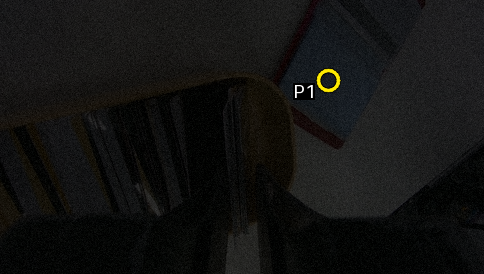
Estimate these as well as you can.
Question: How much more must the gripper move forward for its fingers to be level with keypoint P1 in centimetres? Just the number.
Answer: 8.2

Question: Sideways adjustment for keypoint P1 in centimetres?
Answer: right: 6.9

